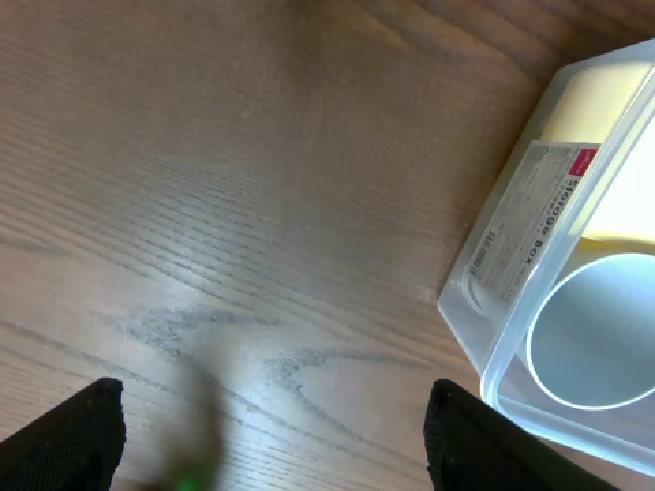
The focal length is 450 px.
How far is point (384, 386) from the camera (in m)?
0.306
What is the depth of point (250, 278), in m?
0.285
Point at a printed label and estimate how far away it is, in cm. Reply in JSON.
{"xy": [554, 164], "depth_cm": 20.9}
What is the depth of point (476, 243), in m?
0.259
